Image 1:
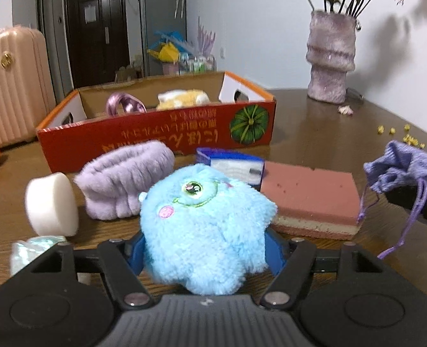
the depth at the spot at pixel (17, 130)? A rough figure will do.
~35 centimetres

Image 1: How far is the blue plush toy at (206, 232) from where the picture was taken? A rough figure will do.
~12 centimetres

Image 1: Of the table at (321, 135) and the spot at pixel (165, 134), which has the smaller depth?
The spot at pixel (165, 134)

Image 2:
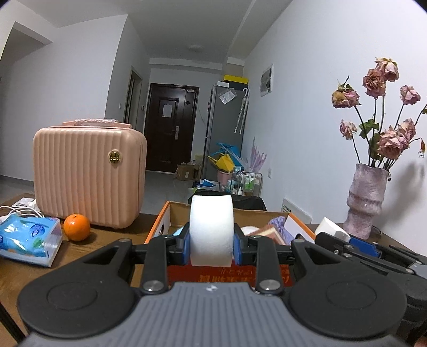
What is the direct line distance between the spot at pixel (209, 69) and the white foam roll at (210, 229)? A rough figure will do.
~474 centimetres

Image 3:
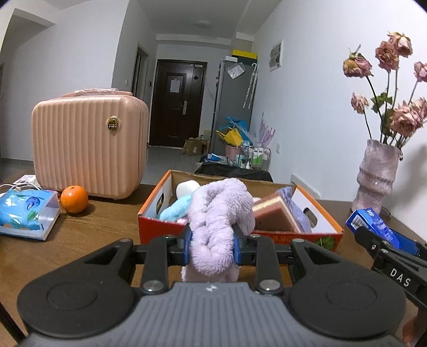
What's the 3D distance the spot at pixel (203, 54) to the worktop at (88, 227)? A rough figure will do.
~472 centimetres

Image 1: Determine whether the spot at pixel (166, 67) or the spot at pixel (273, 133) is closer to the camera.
The spot at pixel (273, 133)

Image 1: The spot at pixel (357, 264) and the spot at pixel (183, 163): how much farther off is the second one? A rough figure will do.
~22 centimetres

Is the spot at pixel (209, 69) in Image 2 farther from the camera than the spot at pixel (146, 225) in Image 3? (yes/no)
Yes

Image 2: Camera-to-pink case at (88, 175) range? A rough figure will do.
~38 centimetres

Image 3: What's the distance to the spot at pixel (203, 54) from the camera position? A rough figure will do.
~398 centimetres

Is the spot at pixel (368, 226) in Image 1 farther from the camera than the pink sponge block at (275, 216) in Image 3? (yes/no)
No

